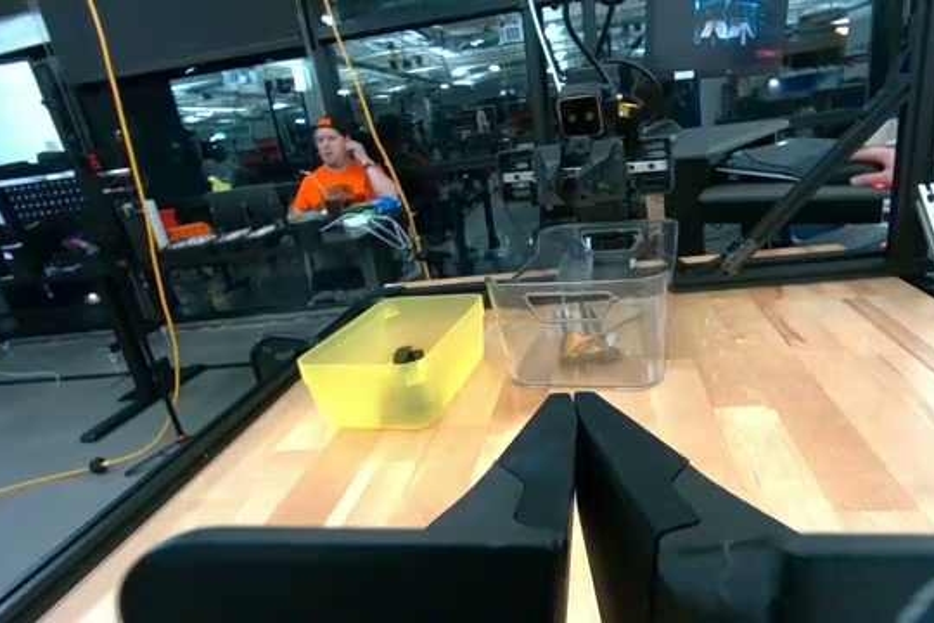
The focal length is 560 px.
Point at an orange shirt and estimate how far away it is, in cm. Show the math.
Pixel: (332, 189)
Edge pixels: (298, 191), (370, 184)
Apparent span = √((370 - 298)² + (191 - 184)²) = 72 px
Physical span ≈ 34.5 cm
Distance from the camera = focal length × physical span / apparent span = 560 × 34.5 / 72 = 268.3 cm
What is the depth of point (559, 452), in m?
0.077
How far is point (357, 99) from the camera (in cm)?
336.6
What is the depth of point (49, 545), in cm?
180.4
